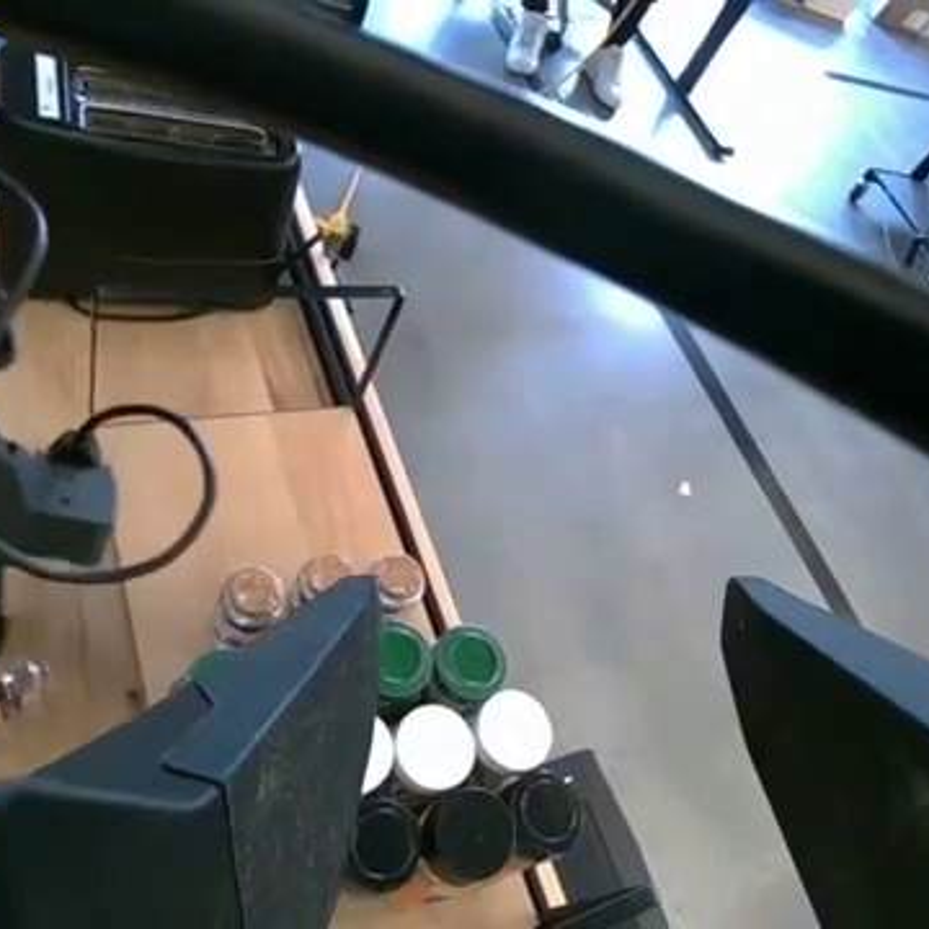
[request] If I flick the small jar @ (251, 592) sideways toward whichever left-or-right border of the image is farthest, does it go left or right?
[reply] Right.
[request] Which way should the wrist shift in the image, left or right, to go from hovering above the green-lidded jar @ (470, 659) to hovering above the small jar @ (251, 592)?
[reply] Left.
